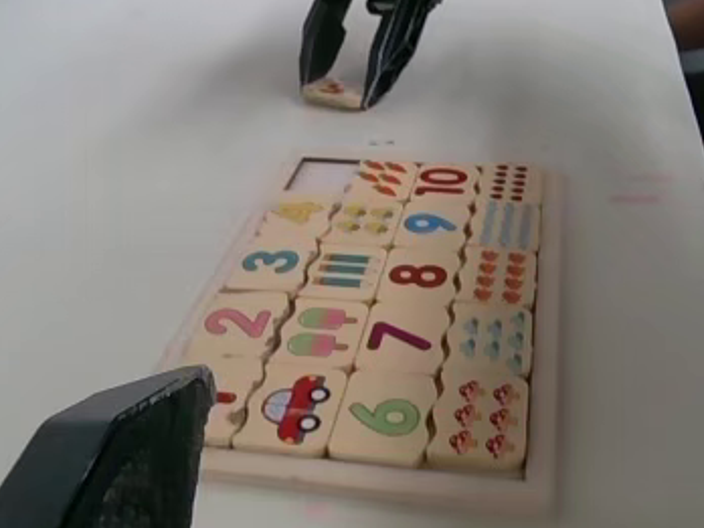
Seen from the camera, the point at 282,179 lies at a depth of 37.2 cm.
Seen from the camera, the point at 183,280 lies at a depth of 30.6 cm.
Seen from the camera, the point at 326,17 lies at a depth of 44.9 cm.
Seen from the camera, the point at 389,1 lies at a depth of 45.0 cm.
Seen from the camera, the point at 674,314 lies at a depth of 27.7 cm.
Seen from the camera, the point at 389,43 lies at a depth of 44.2 cm.
